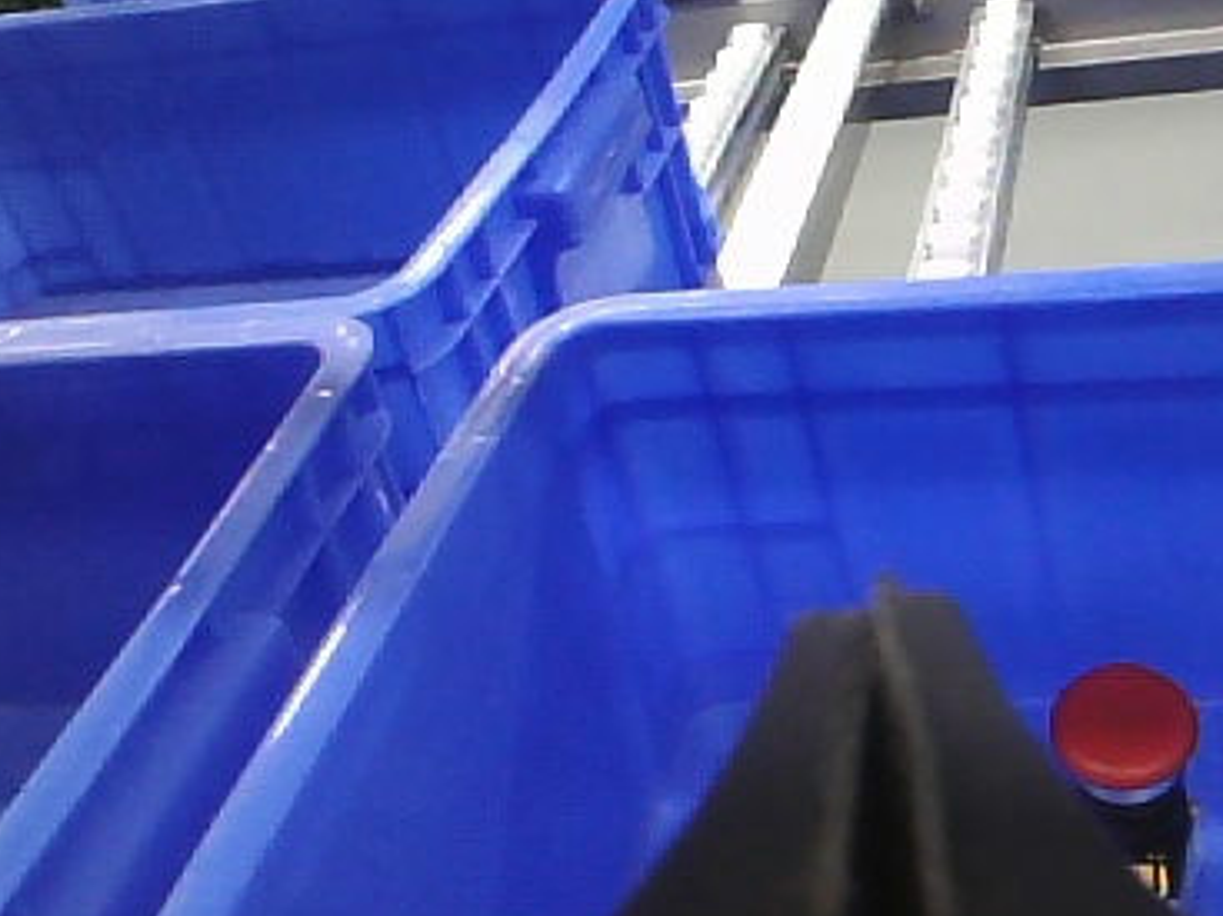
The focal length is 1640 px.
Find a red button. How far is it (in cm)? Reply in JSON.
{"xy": [1124, 717], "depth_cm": 43.2}
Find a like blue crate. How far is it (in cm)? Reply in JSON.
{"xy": [441, 158], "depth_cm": 85.2}
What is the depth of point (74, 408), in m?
0.54
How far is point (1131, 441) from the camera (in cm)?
47.4
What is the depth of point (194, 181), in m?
0.89
